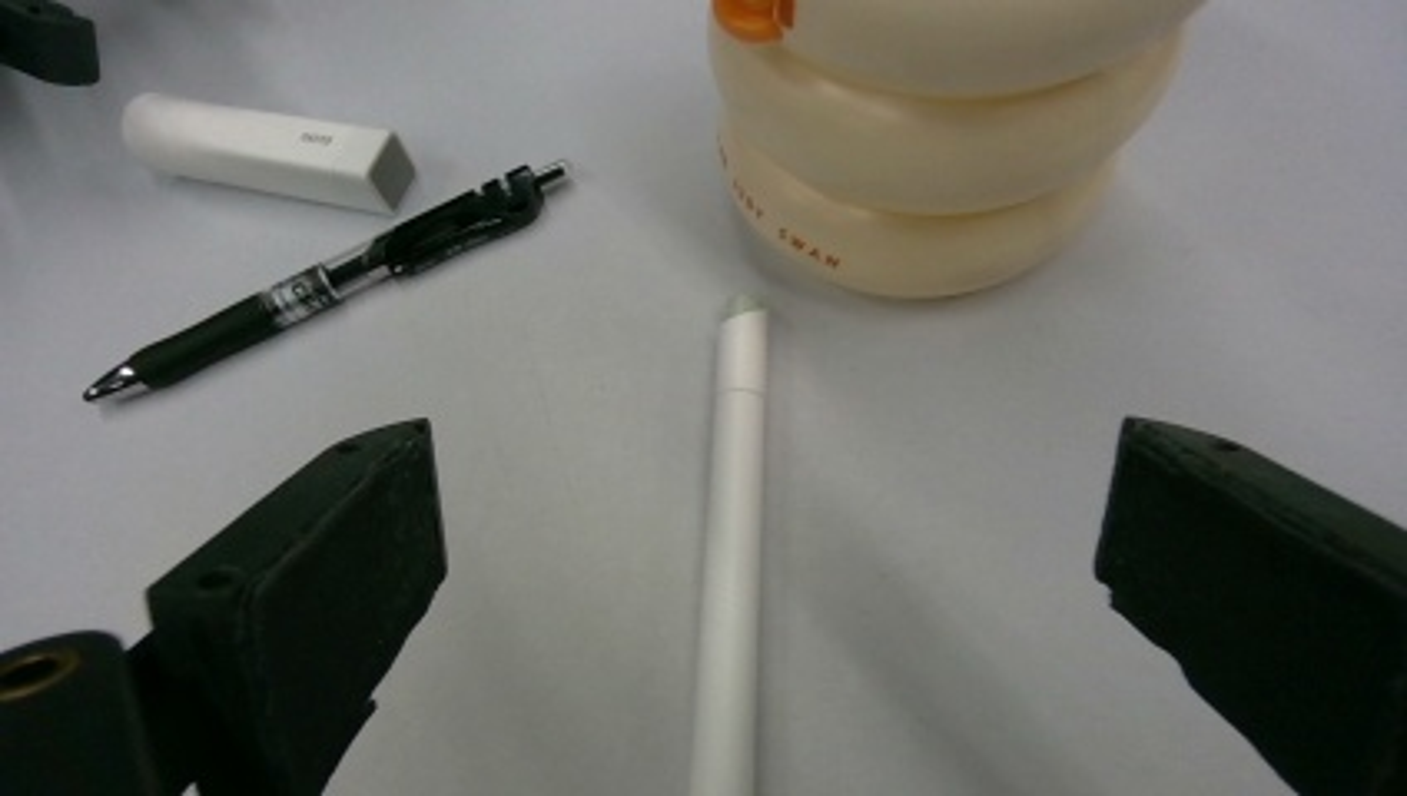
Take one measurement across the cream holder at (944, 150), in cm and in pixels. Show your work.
True size ≈ 8.9 cm
Edge pixels: (721, 149), (1119, 149)
Size in pixels = 1119 − 721 = 398 px
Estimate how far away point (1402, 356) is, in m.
0.170
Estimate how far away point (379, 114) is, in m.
0.244
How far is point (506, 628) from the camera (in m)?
0.164
